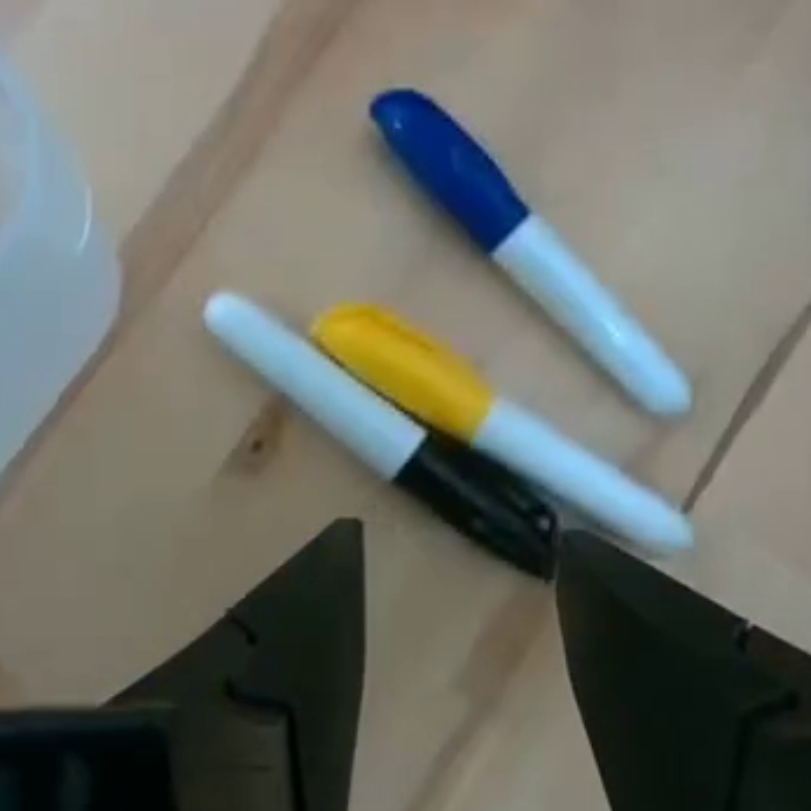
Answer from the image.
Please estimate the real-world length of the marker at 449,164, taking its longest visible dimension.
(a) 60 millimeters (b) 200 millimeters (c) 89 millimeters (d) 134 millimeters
(c)

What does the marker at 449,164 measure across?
12 millimeters

